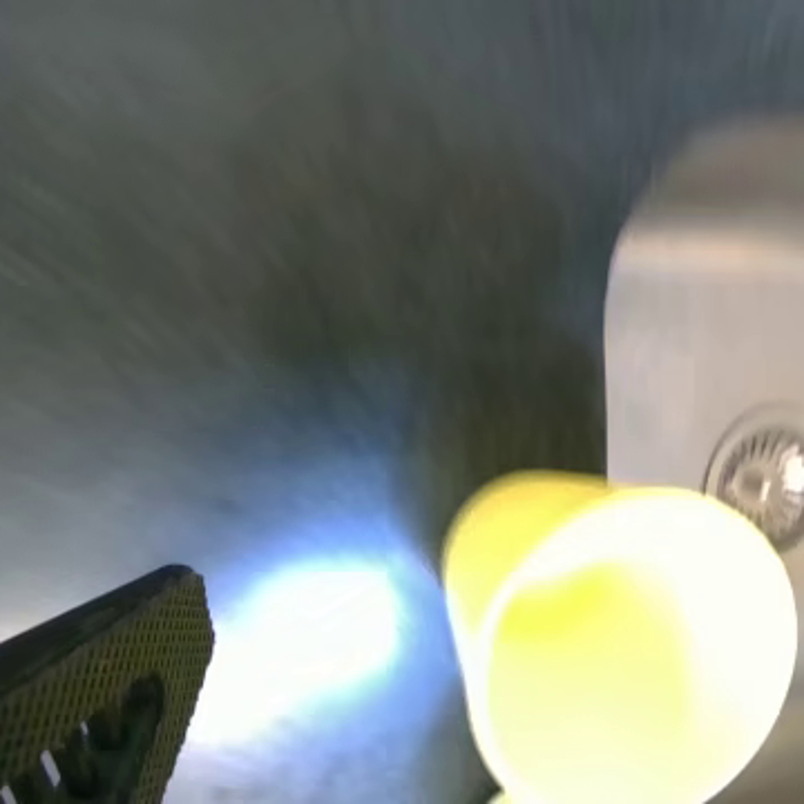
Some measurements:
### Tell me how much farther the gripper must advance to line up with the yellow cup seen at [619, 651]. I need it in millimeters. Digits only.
84

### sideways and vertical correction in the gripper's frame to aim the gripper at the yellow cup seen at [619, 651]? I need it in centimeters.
right 2.5 / down 8.1

